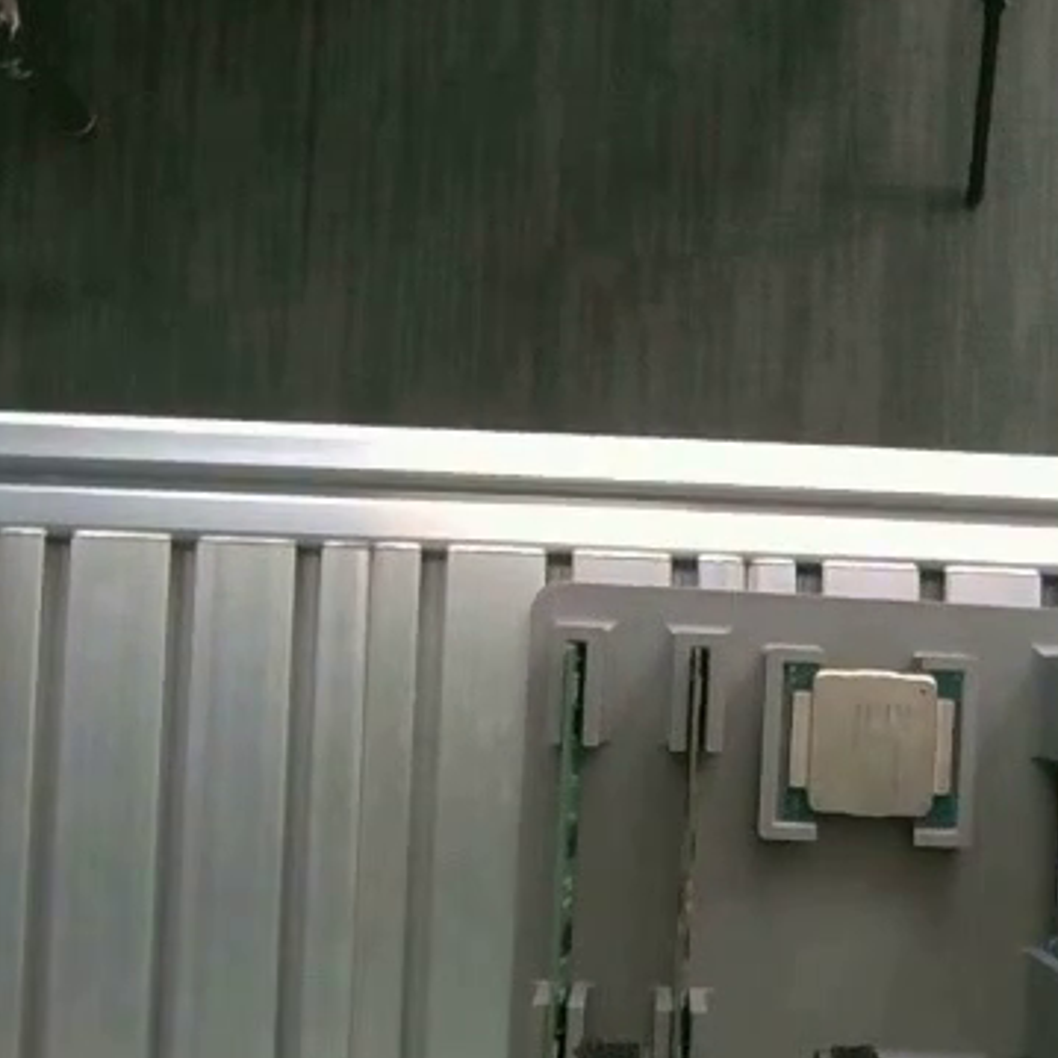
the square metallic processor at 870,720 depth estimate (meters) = 0.35
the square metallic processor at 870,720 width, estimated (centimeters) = 4
